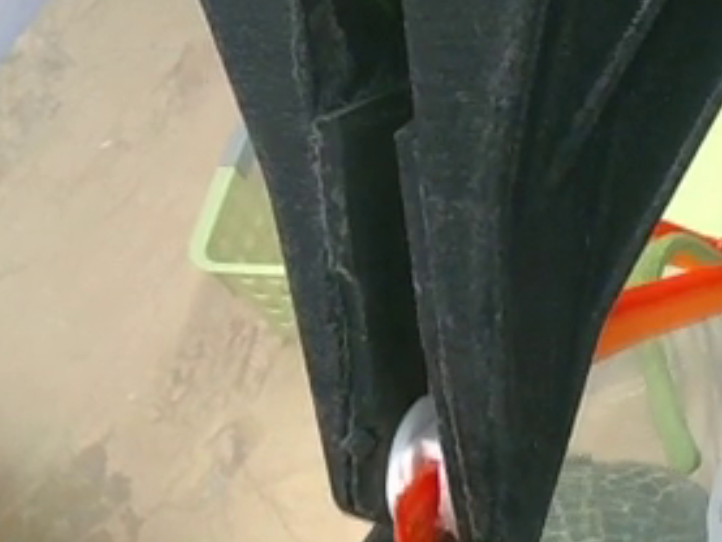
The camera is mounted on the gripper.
Prompt: Estimate the distance from the camera to the spot at (288, 29). Give it in inches.
Response: 3.6

Prompt: How far back from the lens is the spot at (183, 58), in inches?
Response: 29.4

Prompt: Which has the lower depth value, the spot at (689, 402) or the spot at (506, 384)?
Response: spot at (506, 384)

Prompt: I'd like the distance from the camera to the spot at (522, 504). Give it in inches.
Response: 4.1

Prompt: From the camera, how far is the spot at (522, 334), in inches?
Response: 3.9

